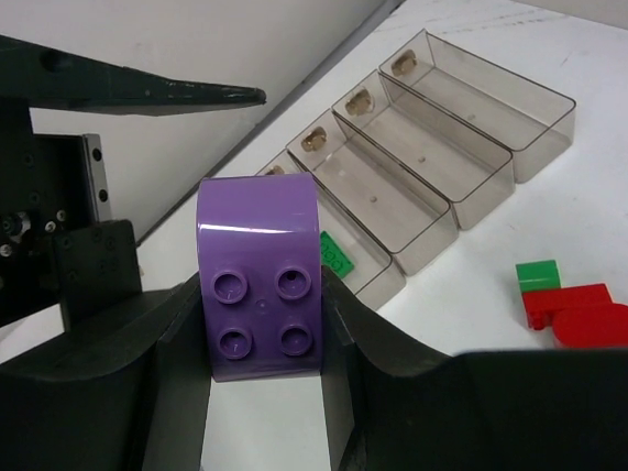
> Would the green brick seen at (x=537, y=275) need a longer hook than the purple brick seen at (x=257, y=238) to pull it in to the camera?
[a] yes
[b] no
a
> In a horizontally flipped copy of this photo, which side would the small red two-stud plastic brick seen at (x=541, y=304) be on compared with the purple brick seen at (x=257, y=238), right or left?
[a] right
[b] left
b
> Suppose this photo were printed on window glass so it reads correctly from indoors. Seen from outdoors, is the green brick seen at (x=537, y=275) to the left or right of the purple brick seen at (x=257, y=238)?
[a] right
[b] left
b
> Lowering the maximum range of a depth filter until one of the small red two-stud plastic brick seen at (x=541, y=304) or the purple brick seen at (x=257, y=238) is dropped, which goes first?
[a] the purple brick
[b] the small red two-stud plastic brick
b
